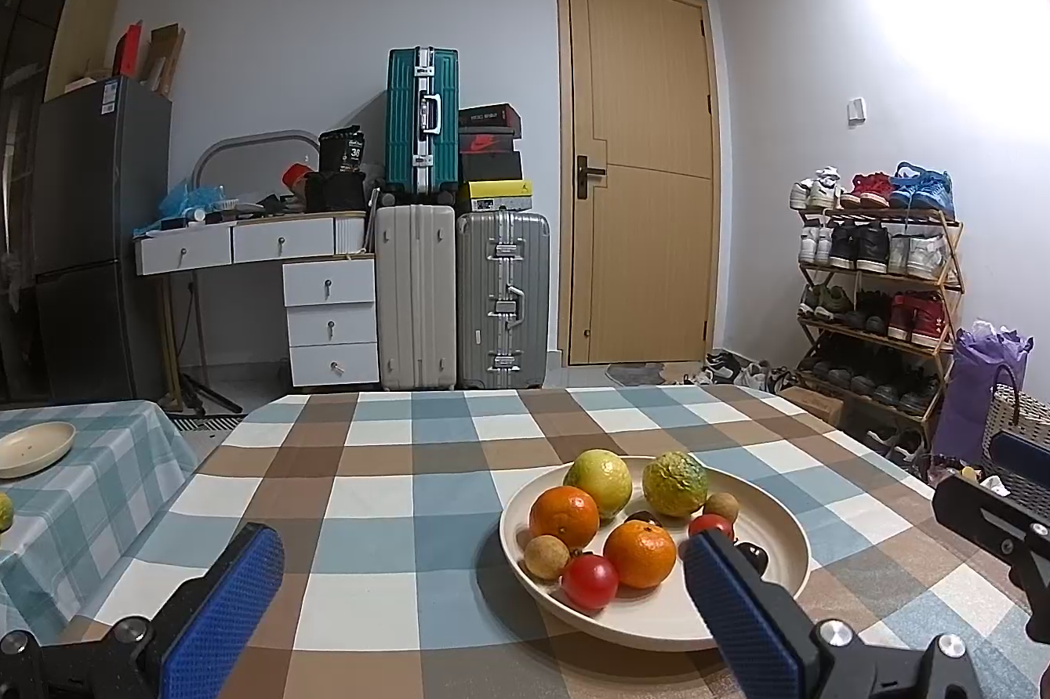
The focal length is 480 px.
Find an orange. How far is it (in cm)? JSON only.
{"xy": [563, 513], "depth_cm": 27.6}
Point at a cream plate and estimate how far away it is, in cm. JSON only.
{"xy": [650, 620], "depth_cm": 22.7}
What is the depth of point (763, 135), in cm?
206.3
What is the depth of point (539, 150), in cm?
221.3
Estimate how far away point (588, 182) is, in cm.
230.5
